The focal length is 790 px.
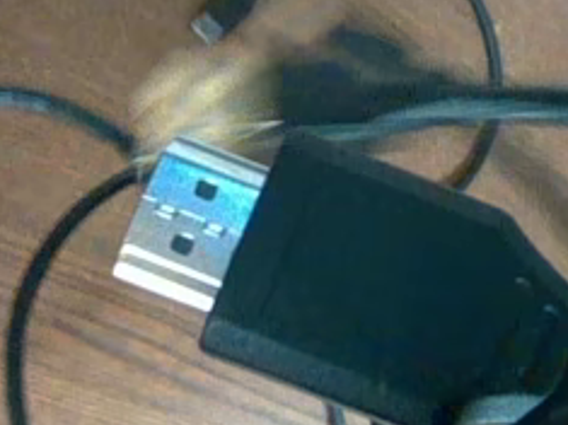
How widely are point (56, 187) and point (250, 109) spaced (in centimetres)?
9.0

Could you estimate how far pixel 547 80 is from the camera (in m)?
0.421

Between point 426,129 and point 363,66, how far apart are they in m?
0.045

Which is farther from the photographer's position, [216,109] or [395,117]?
[395,117]

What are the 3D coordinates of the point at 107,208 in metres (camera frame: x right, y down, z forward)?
(-0.073, -0.001, 0.342)

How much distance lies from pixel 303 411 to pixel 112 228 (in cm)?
12.6

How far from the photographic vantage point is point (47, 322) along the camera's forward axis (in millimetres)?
335

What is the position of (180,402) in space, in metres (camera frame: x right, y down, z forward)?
(-0.047, 0.087, 0.356)

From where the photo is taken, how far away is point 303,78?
1.216ft

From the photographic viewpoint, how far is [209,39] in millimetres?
353

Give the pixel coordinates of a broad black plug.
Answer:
(361, 288)

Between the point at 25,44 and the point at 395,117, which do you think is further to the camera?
the point at 395,117

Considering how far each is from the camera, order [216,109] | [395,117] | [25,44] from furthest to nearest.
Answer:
[395,117] → [216,109] → [25,44]

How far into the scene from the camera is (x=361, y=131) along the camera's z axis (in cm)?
38.0

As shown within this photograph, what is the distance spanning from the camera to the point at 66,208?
1.103ft

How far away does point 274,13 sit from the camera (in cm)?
36.5

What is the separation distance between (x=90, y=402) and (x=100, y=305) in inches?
1.67

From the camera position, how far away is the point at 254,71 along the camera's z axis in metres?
0.363
